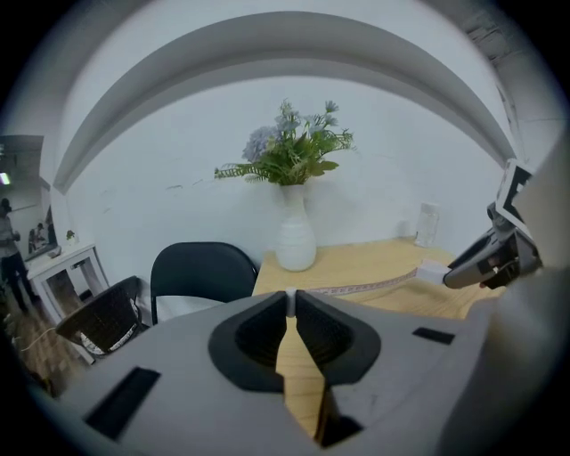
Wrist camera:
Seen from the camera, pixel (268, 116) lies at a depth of 0.331 m.
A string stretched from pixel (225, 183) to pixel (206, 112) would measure 0.260 m.
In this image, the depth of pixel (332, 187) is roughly 0.386 m.
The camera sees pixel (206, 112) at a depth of 0.318 m.
